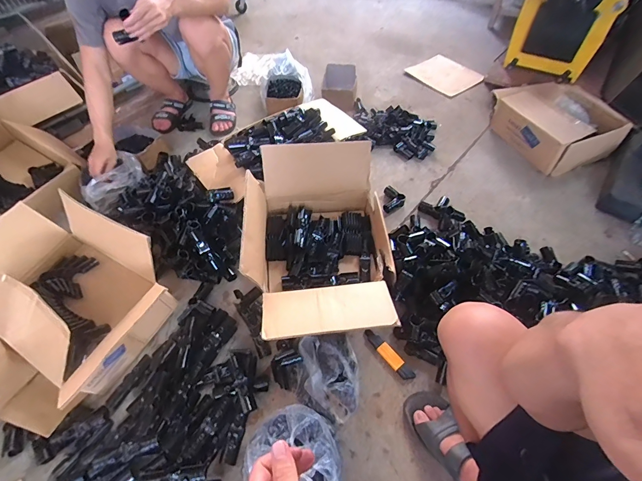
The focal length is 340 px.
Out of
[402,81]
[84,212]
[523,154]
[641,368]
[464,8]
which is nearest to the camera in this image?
[641,368]

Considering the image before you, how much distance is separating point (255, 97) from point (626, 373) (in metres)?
1.57

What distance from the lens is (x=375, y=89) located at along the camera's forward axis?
158.0 cm

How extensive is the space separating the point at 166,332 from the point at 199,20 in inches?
38.52

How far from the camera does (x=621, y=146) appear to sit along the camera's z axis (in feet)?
4.07

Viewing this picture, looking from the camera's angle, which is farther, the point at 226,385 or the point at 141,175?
the point at 141,175

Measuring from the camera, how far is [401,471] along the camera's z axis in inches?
28.15

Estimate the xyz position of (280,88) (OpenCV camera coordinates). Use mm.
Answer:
(-177, -667, 1469)

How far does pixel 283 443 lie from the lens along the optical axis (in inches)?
14.71

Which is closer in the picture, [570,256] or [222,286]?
[222,286]

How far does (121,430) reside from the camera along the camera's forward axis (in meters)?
0.74

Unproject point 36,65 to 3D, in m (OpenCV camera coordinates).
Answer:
(-1.114, -0.685, 1.311)

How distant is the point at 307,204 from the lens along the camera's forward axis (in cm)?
97.1

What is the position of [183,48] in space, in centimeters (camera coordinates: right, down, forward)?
(-54.9, -76.7, 133.4)

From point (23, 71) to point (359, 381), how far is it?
166.6 cm

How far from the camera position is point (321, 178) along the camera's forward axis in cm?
94.1

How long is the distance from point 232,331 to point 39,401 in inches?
17.49

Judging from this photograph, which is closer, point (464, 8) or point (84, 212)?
point (84, 212)

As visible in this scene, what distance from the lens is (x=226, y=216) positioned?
98.6 centimetres

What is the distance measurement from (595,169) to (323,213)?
3.313ft

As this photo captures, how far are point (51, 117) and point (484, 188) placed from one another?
1.73 meters

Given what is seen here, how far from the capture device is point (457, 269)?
0.83 metres

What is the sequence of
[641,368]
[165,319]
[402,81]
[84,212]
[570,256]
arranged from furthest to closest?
[402,81]
[570,256]
[165,319]
[84,212]
[641,368]
